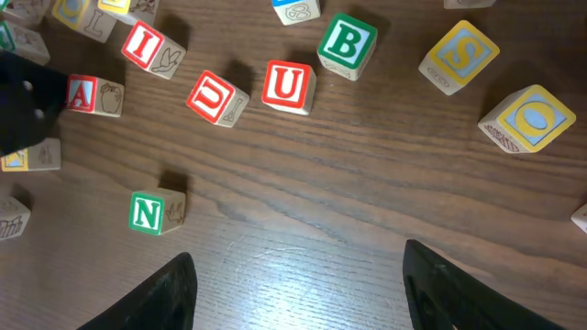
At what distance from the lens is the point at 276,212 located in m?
0.237

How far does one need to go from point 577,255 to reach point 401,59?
0.173m

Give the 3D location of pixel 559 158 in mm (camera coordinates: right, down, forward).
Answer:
(176, -4, 192)

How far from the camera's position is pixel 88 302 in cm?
28.3

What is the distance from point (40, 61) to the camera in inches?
11.06

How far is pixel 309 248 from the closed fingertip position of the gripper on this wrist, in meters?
0.142

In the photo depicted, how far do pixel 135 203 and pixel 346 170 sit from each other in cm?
16.6

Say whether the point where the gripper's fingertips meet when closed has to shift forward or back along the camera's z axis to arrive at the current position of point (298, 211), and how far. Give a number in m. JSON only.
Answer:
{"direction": "forward", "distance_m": 0.138}

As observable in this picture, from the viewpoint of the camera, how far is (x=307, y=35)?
228mm

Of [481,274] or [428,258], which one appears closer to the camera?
[428,258]

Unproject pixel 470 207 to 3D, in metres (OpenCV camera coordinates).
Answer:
(0.125, 0.031, 0.205)

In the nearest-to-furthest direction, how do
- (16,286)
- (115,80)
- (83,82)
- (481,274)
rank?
(481,274)
(83,82)
(115,80)
(16,286)

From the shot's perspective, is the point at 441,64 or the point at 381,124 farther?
the point at 381,124

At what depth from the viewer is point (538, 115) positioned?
0.169 m

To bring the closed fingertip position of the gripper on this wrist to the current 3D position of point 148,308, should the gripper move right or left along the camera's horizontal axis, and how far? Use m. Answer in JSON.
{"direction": "left", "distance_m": 0.032}

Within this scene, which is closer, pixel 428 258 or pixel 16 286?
pixel 428 258

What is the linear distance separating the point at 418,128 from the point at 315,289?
144 millimetres

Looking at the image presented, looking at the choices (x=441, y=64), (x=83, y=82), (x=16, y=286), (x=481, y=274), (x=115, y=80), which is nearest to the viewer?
(x=441, y=64)

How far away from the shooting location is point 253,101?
0.785 feet

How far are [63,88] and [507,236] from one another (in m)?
0.362

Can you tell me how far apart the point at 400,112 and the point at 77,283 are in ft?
1.090

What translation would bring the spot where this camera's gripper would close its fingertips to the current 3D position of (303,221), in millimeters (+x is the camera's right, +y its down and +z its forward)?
(10, 10, 138)

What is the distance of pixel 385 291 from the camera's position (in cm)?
22.0

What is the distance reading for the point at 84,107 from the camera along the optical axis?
9.49 inches

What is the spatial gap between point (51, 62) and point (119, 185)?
0.461 ft

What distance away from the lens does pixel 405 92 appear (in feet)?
0.699

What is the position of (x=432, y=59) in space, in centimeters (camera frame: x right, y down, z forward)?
(8.7, -6.4, 18.1)
